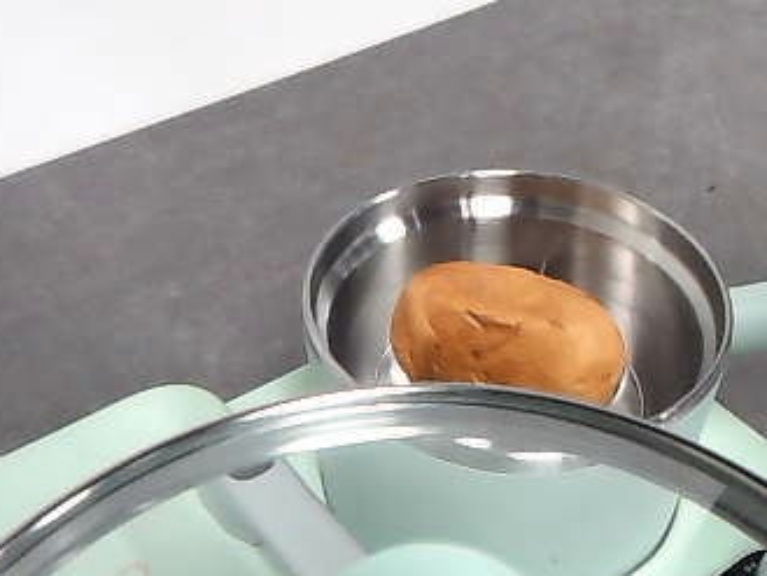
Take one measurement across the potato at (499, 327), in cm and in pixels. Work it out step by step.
Real size ≈ 8.6 cm
Edges: (395, 314), (624, 343)
Size in pixels = sqrt((624 - 395)^2 + (343 - 314)^2) = 231 px
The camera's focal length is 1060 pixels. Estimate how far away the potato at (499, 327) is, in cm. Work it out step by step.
Distance from the camera = focal length * real size / size in pixels = 1060 * 8.6 / 231 = 39.5 cm
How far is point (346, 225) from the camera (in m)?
0.410
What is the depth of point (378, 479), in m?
0.366
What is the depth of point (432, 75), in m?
0.782
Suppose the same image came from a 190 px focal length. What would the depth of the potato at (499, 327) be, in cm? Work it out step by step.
Distance from the camera = focal length * real size / size in pixels = 190 * 8.6 / 231 = 7.1 cm
